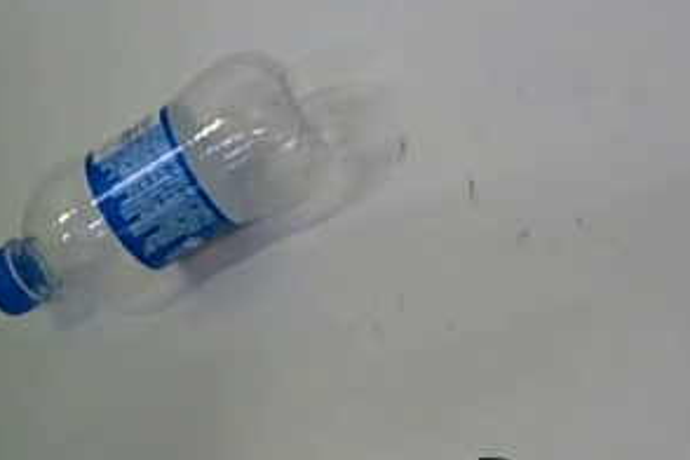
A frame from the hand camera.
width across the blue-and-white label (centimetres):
4.1
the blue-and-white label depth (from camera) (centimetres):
36.0
